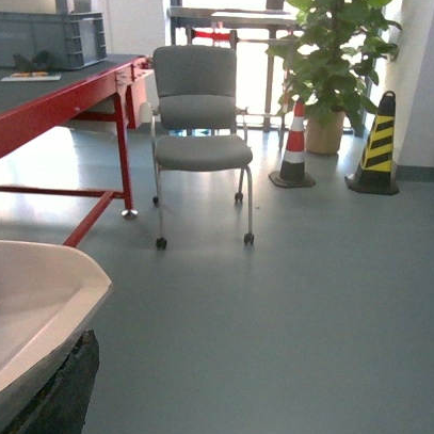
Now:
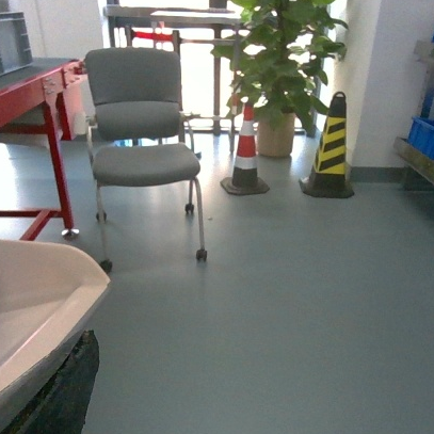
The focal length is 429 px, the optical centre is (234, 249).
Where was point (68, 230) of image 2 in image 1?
[128, 211]
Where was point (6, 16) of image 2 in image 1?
[89, 16]
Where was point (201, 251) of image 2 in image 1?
[248, 235]
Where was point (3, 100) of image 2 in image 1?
[85, 89]
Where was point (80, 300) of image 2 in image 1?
moved
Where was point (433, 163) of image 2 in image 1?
out of view
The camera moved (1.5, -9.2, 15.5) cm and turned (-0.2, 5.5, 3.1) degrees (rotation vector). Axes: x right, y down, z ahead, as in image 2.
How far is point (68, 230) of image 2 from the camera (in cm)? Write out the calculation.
In image 1: (128, 211)
Lens distortion: small
Corrected for the turn = (128, 211) rotated by (0.2, -5.5, -3.1) degrees = (81, 215)
Shift in y = 215 - 230 = -15 px
Pixels from centre = 215 - 249 = -34 px
Depth = (focal length * move down - pixels from centre * move ahead) / shift = (429 * (-9.2) - (-34) * 15.5) / (-15) = (-3946.8 - (-527)) / (-15) = -3419.8 / (-15) = 228.0 cm
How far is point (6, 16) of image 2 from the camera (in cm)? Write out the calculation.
In image 1: (89, 16)
Lens distortion: too large to triangulate
Depth by eye ≈ 180.3 cm
